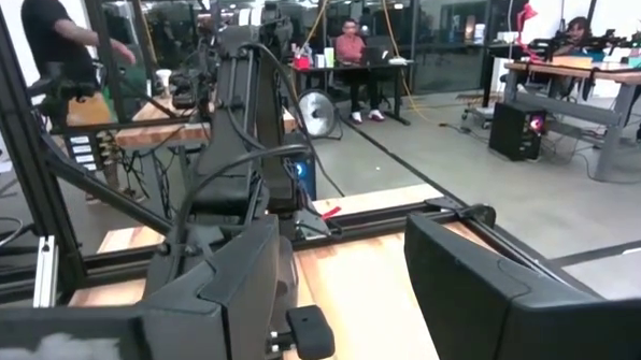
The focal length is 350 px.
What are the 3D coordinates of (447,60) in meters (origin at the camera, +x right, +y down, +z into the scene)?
(1.799, -1.686, 4.914)

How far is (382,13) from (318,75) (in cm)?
124.7

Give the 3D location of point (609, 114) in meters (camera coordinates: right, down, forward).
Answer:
(2.264, -0.514, 2.741)

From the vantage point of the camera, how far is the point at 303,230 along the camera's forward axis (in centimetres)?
66.5

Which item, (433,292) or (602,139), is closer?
(433,292)

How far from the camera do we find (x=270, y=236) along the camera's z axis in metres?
0.088

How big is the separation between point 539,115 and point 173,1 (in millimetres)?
3747

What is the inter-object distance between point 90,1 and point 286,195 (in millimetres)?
1528

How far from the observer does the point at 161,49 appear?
3586 mm

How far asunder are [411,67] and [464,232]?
4595mm

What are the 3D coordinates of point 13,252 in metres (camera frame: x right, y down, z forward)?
(-1.825, 0.429, 2.039)

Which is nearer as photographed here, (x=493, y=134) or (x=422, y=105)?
(x=493, y=134)

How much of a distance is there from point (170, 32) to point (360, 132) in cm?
239.8

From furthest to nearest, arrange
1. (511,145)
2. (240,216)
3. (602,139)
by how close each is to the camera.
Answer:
1. (511,145)
2. (602,139)
3. (240,216)

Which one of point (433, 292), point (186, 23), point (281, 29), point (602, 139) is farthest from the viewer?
point (186, 23)

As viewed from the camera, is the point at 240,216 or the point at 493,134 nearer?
the point at 240,216

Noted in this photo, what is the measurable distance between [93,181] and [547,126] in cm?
370.6

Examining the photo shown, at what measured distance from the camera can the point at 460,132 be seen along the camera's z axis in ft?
13.733

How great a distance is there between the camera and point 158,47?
11.734 ft

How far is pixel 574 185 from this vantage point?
9.146 feet

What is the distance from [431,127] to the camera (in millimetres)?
4418

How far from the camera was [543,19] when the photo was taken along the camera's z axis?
3614 mm

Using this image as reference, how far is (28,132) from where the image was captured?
1.522 ft
